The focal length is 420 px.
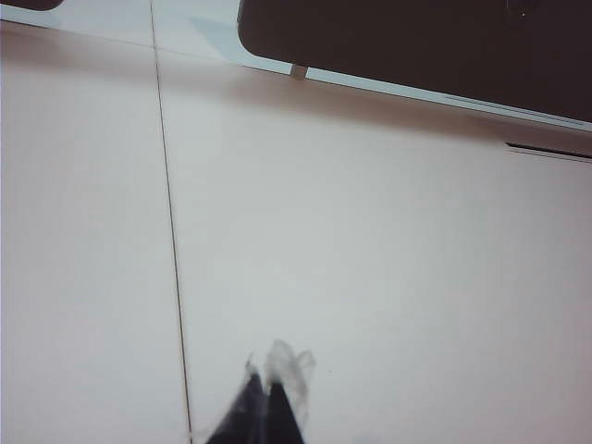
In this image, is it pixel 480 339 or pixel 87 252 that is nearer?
pixel 87 252

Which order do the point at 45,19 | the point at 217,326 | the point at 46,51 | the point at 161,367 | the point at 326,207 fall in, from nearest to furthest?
the point at 161,367 → the point at 217,326 → the point at 326,207 → the point at 46,51 → the point at 45,19

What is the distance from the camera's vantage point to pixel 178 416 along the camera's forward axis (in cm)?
20.1

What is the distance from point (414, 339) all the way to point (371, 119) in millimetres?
368

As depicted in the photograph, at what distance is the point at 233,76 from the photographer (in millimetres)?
554

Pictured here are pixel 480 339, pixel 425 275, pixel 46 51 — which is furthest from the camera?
pixel 46 51

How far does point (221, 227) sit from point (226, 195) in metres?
0.041

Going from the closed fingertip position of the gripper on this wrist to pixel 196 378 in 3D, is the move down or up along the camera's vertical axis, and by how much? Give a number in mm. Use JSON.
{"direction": "down", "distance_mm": 43}

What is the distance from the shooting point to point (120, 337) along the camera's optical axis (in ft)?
0.734

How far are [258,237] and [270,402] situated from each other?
130 mm

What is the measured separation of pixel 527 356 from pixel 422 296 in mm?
83

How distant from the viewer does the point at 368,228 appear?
1.215ft

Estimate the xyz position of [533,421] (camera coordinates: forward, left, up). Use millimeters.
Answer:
(259, -141, -122)

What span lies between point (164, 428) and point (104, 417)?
0.089 feet

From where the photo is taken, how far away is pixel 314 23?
565 millimetres

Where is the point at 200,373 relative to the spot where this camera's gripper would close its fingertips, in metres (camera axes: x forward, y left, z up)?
(0.126, 0.045, -0.041)

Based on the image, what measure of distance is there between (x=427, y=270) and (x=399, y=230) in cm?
4.9

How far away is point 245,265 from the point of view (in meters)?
0.292

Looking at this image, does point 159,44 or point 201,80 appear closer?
point 201,80

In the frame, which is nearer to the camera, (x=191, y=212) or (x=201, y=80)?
(x=191, y=212)

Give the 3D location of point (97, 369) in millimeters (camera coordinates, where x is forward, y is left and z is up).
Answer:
(207, 101, -72)

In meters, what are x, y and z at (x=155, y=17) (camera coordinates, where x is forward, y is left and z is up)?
(0.643, 0.225, 0.314)

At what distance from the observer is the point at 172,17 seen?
668mm

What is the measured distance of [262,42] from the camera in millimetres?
564

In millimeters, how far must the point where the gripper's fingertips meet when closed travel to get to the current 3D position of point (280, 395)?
140

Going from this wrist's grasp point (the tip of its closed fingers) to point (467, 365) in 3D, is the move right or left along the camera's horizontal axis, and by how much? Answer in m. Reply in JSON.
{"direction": "right", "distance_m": 0.117}

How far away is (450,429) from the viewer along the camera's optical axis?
238 millimetres
